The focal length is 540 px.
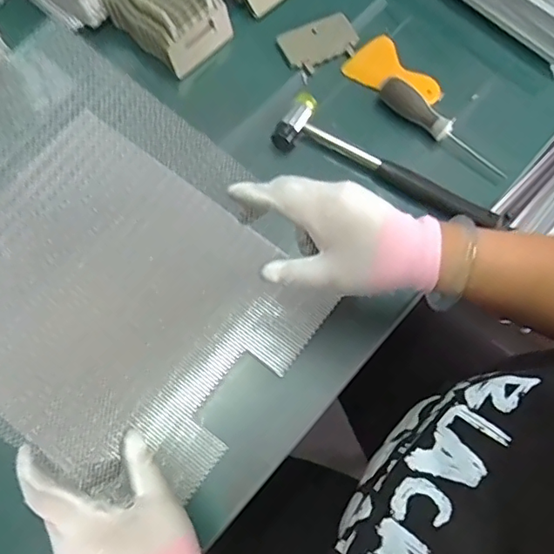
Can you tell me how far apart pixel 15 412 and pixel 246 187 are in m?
0.230

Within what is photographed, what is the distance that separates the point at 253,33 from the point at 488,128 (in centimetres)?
33.1

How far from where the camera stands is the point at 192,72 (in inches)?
23.48

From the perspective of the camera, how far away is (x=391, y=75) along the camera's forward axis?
58.4 centimetres

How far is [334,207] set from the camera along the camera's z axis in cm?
39.9

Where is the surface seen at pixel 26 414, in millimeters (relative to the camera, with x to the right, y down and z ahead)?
(-173, 95, 376)

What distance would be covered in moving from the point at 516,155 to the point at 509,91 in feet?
0.283

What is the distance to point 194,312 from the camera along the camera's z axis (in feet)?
1.441

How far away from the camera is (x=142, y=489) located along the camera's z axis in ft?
1.204

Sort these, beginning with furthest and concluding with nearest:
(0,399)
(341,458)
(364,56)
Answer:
(341,458) > (364,56) > (0,399)

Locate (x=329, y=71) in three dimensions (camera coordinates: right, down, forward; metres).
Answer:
(0.059, -0.228, 0.604)

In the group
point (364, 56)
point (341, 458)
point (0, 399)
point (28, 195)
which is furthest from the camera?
point (341, 458)

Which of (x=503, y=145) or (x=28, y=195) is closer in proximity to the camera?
(x=28, y=195)

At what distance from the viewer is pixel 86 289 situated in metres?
0.422

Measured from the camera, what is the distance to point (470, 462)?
0.992 feet

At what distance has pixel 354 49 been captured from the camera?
0.613 m

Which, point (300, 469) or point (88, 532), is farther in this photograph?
point (300, 469)

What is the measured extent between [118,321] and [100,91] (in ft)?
0.621

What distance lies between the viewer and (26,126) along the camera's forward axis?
43.2 cm

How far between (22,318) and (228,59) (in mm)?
402

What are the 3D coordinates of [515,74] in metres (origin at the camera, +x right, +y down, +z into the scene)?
(0.283, -0.241, 0.646)

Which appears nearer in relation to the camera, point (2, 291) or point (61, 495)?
point (61, 495)

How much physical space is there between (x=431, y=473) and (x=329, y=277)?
0.155 meters
